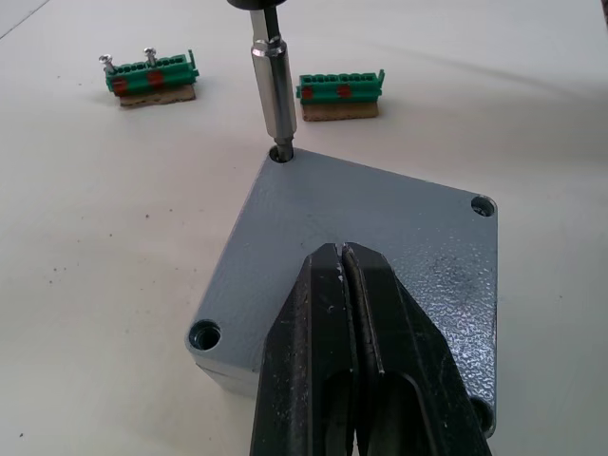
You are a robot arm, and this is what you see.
Operator: How far does the lid at (380, 228) lie from the point of view of this shot?
Robot: Approximately 4 in.
Operator: How far back from the lens is the spot at pixel (325, 301)?
Robot: Approximately 3 in.
Operator: Which object has the greater depth, the spot at pixel (324, 304) or the spot at pixel (396, 263)?
Robot: The spot at pixel (396, 263).
Operator: Estimate how far the spot at pixel (325, 301) lies from the lid at (380, 228) in the physical scene.
Robot: Approximately 2 in.
Operator: Depth-wise, which is further back, the spot at pixel (173, 295) or the spot at pixel (391, 297)?
Robot: The spot at pixel (173, 295).
Operator: Find the depth of the spot at pixel (190, 276).
Robot: Approximately 6 in.
Operator: Say the depth of the spot at pixel (152, 436).
Robot: Approximately 5 in.
Operator: Distance of the spot at pixel (152, 436) relative to the spot at pixel (391, 297)?
Robot: Approximately 4 in.
